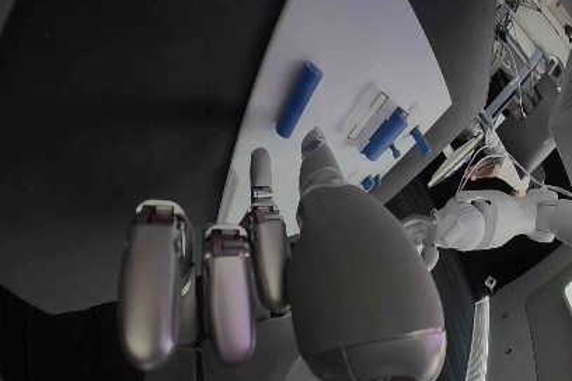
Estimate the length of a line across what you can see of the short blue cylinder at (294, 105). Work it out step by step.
True size ≈ 5.1 cm
Opposite edges: (280, 135), (315, 65)
Apparent size = √((315 − 280)² + (135 − 65)²) = 78 px
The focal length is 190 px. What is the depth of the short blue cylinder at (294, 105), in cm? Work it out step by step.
Depth = focal length × true size / apparent size = 190 × 5.1 / 78 = 12.4 cm
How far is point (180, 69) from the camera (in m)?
0.088
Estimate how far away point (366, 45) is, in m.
0.129
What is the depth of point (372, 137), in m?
0.215
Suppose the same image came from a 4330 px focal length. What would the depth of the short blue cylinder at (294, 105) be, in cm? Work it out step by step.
Depth = focal length × true size / apparent size = 4330 × 5.1 / 78 = 283.1 cm
